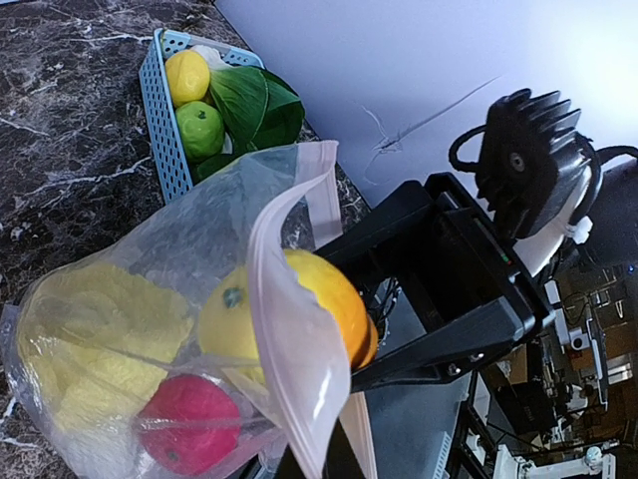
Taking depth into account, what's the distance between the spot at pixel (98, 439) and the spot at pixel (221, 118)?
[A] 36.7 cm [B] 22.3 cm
A

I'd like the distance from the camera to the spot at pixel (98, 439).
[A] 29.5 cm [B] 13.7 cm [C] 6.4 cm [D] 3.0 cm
B

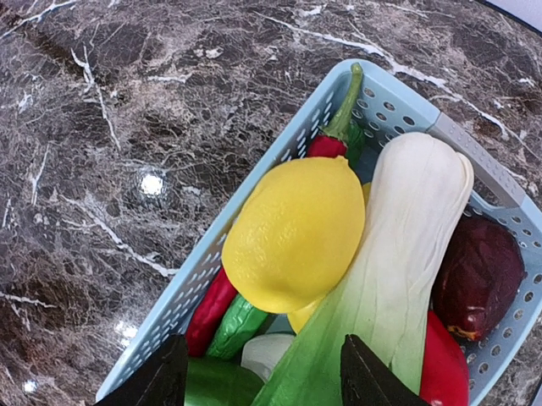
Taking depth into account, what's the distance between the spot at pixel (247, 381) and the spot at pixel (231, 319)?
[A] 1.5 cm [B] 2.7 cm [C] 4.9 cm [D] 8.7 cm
C

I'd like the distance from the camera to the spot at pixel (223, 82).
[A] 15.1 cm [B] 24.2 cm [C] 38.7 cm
B

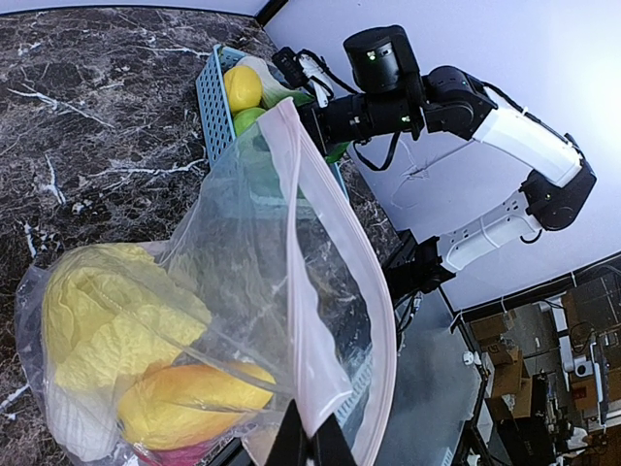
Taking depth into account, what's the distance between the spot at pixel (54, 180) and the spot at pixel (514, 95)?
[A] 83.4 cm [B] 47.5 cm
A

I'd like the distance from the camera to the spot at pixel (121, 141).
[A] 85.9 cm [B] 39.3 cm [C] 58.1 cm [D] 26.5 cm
B

